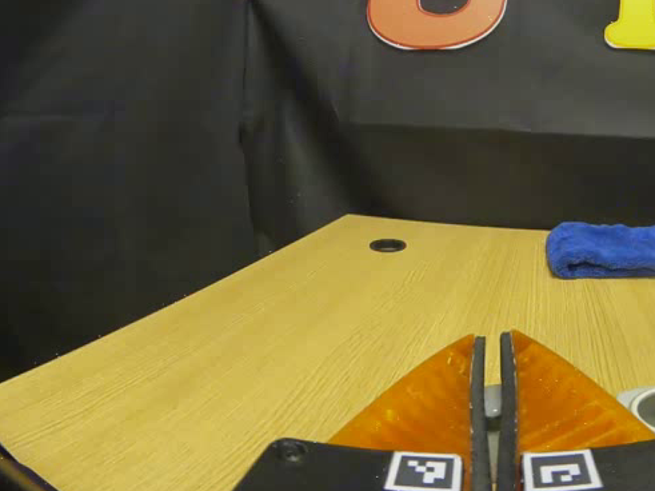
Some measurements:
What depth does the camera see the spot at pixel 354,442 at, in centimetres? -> approximately 9.8 cm
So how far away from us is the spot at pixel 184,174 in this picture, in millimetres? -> approximately 775 mm
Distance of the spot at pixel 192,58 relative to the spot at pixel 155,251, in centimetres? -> approximately 40.7 cm
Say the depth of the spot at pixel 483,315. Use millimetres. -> approximately 384 mm
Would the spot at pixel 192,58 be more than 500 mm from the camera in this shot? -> yes
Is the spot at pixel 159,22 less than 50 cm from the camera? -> no
